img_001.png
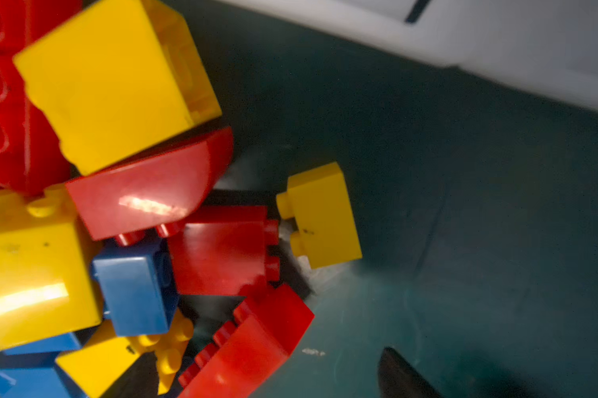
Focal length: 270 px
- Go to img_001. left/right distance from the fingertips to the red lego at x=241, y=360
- Left by 7 millimetres.
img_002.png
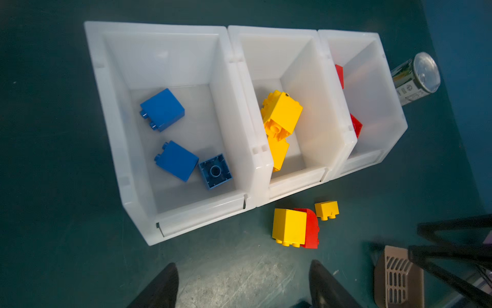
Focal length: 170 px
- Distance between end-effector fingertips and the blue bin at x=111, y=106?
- Approximately 143 millimetres.
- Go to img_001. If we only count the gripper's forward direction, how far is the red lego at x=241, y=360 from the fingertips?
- Approximately 8 millimetres.
